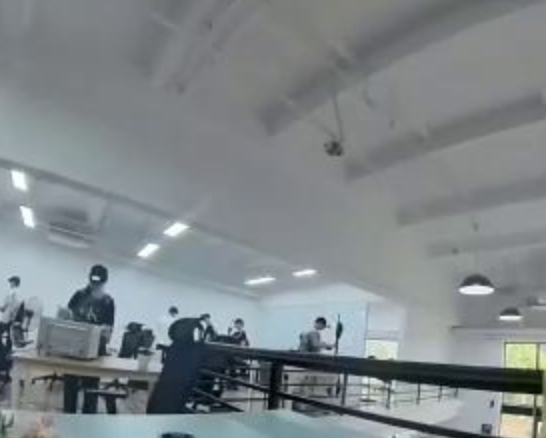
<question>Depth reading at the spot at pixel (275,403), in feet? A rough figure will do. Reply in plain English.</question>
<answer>5 ft, roughly.</answer>
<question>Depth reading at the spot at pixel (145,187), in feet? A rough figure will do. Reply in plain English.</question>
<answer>9 ft, roughly.</answer>
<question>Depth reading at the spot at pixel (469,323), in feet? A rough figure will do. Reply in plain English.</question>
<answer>16 ft, roughly.</answer>
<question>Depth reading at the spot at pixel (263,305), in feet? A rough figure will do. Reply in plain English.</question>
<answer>19 ft, roughly.</answer>
